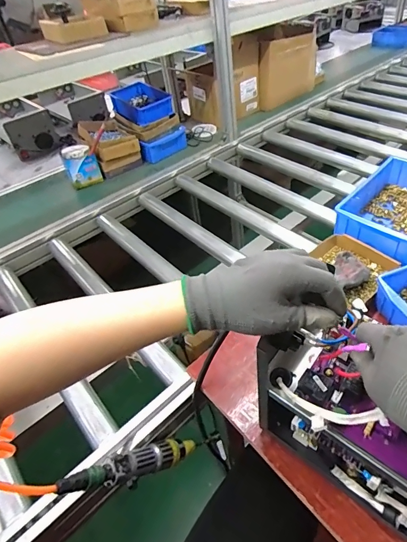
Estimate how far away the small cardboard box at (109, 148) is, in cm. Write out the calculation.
Endpoints: (85, 121), (120, 173)
Physical size ≈ 22.0 cm
Size in the image = √((120 - 85)² + (173 - 121)²) = 63 px
Focal length ≈ 350 px
Depth = focal length · physical size / size in the image = 350 · 22.0 / 63 = 122.2 cm
